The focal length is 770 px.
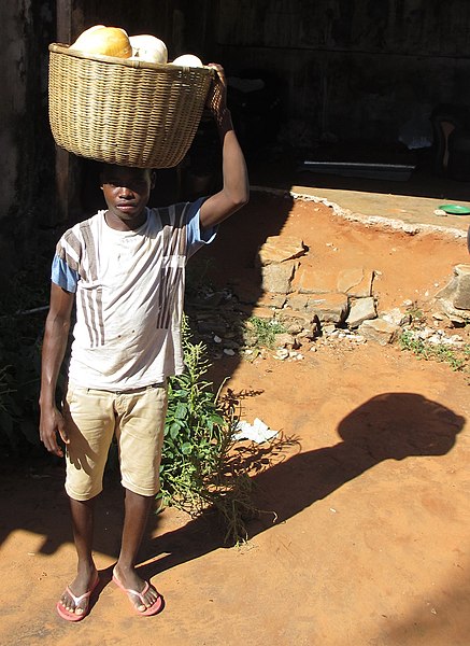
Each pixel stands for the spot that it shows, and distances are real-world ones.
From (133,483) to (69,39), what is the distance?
4.76m

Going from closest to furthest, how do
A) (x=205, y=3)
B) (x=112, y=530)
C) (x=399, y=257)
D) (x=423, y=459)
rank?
(x=112, y=530) < (x=423, y=459) < (x=399, y=257) < (x=205, y=3)

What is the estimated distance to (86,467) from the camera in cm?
291

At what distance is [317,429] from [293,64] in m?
10.1

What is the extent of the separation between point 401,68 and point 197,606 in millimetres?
11828

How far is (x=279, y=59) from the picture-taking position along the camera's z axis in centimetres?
1345

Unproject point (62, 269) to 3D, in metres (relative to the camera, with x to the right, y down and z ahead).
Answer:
(-0.62, -0.19, 2.76)

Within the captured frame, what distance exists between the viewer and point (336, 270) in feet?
24.3

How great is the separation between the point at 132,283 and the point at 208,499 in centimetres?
148

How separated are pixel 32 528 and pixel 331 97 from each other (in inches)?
448

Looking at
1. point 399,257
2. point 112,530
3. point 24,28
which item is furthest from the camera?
point 399,257

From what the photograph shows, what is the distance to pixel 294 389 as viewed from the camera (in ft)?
17.7

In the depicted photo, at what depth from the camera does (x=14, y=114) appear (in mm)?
6133

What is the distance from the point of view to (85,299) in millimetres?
2773

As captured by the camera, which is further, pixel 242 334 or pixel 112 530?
pixel 242 334

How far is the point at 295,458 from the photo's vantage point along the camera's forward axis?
4.46 metres

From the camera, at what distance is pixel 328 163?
11.4m

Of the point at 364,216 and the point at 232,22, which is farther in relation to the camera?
the point at 232,22

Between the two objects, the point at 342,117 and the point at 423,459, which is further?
the point at 342,117

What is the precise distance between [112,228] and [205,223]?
35cm

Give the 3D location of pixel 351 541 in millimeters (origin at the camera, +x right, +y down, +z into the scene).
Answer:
(564, 1058, 3715)

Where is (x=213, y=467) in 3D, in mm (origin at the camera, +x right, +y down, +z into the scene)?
(-111, 749, 3961)

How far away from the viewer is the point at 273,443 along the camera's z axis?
4.59m
